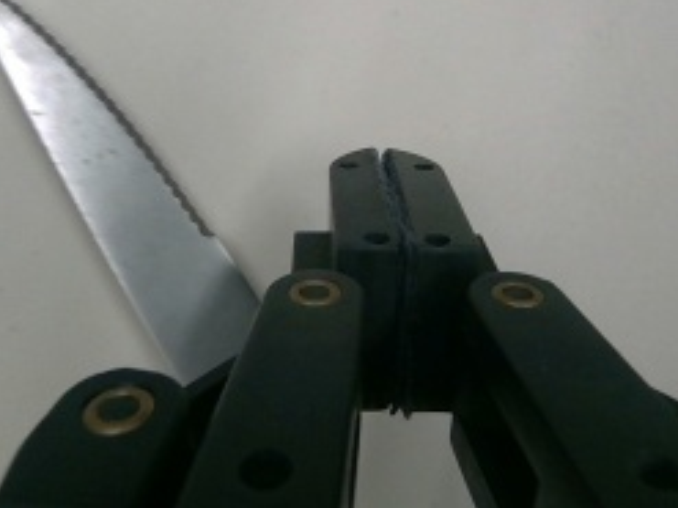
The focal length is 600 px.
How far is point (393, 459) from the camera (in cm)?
11.8
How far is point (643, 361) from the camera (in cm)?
13.0
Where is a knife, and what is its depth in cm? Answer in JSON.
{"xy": [179, 278], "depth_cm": 10.9}
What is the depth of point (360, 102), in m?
0.130
